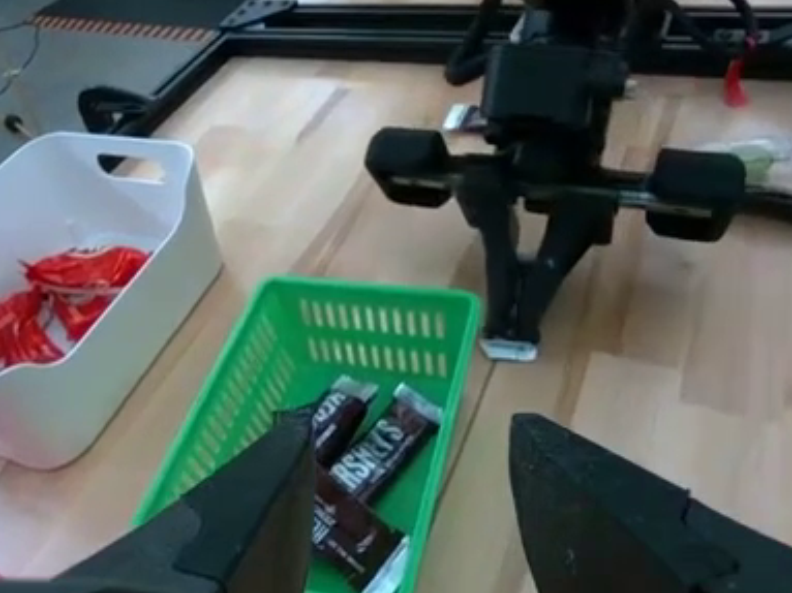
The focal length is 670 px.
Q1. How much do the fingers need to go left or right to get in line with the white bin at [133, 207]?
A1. 0.162 m to the left.

